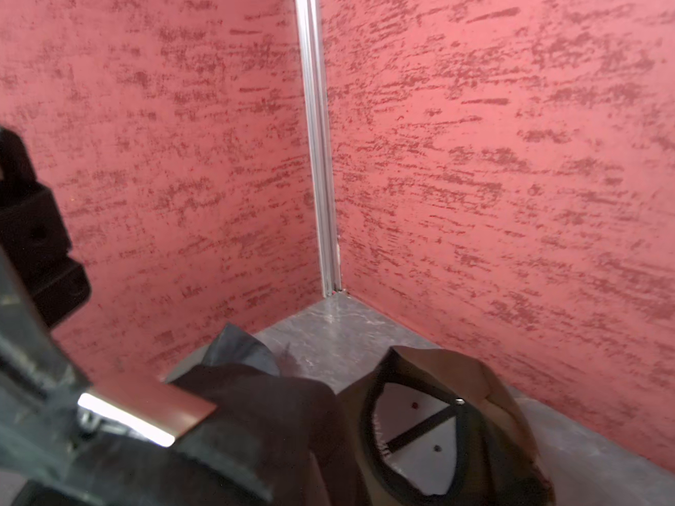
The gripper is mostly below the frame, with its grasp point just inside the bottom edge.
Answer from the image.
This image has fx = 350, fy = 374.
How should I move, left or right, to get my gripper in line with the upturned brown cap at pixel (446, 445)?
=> Right
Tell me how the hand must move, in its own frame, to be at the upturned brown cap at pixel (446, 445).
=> 195 mm right, then 301 mm down, then 256 mm forward
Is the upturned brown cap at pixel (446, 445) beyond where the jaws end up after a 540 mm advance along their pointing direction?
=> No
